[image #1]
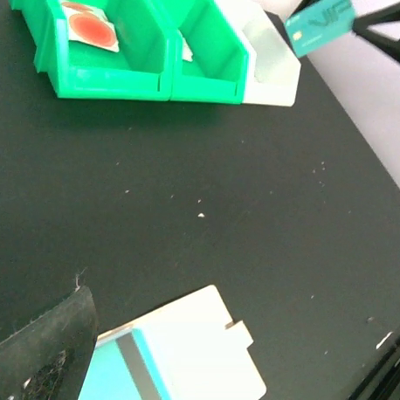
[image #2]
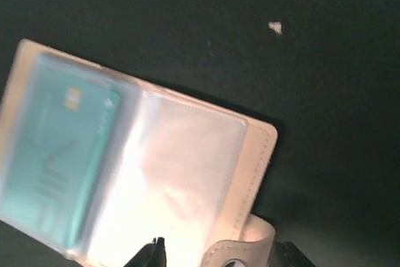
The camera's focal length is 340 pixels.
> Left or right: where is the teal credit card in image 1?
right
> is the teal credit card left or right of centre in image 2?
left
